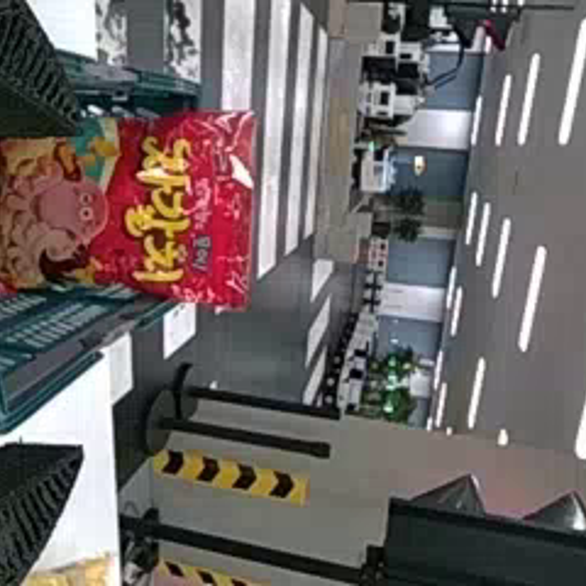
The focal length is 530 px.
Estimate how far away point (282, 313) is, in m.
5.356
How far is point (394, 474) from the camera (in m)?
2.689
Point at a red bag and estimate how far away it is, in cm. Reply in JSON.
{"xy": [118, 203], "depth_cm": 43.3}
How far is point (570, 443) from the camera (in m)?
4.385
